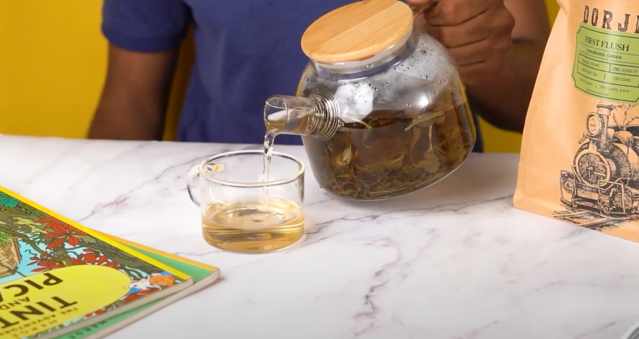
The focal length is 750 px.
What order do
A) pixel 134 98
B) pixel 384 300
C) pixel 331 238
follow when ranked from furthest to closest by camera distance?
pixel 134 98
pixel 331 238
pixel 384 300

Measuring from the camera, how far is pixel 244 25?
4.00ft

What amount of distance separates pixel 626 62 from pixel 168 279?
436 mm

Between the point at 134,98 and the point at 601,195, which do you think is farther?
the point at 134,98

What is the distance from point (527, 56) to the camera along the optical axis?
3.38 feet

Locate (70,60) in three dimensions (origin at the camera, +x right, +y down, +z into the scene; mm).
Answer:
(-427, -188, 1307)

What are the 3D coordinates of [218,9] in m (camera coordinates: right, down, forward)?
(-0.16, -0.26, 1.22)

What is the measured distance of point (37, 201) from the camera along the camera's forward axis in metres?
0.81

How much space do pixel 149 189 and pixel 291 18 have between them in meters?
0.47

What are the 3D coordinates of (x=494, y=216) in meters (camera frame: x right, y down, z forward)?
(0.18, 0.05, 0.76)

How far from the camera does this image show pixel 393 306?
1.95ft

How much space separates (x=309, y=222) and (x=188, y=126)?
0.64m

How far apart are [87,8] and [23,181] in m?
0.50

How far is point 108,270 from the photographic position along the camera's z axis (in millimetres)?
641

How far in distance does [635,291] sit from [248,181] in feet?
1.23

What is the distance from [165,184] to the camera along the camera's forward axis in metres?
0.86

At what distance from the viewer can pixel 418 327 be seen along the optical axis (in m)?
0.57

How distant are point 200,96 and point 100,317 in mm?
799

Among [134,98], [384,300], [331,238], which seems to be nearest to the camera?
[384,300]

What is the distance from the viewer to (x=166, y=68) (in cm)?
133

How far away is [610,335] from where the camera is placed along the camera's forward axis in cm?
55

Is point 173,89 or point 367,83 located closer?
point 367,83

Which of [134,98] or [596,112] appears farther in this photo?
[134,98]
